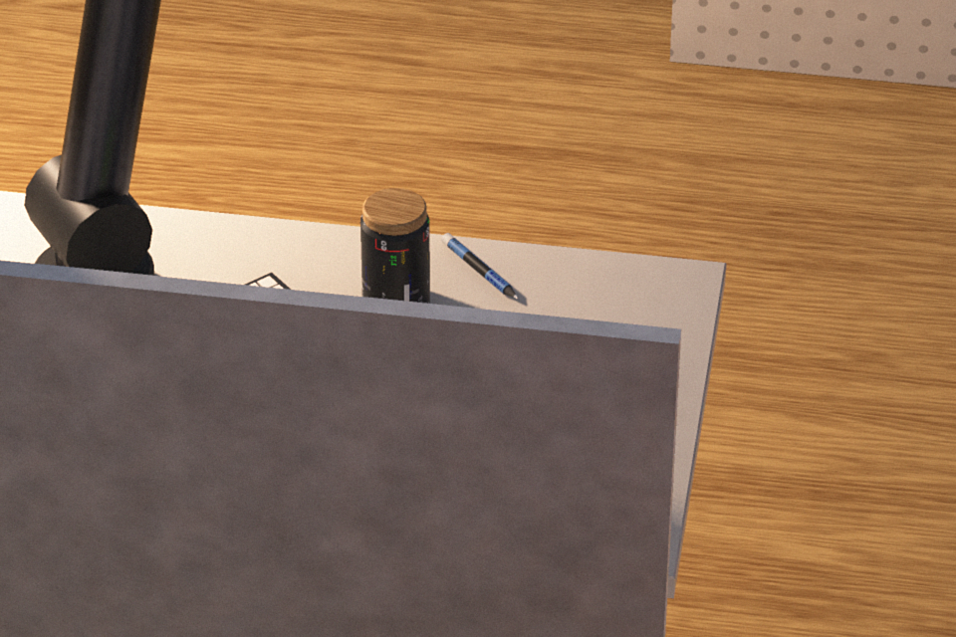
From where the picture was taken, the jar at (395,246) is about 345 centimeters away.
Out of the spot at pixel (792,492) and the marker at (478,265), the one further from the camera is the spot at pixel (792,492).
The estimated depth of the spot at pixel (645,388) from the camera is 275 centimeters.
The distance between the lens and the spot at pixel (760,559) is 421 centimeters.
Comparing how far the spot at pixel (843,46) and the spot at pixel (135,220) are from the camera, the nearer is the spot at pixel (135,220).
The spot at pixel (117,154) appears at a camera distance of 341 centimeters.
The distance from the camera to the spot at pixel (373,245) is 346 centimeters.
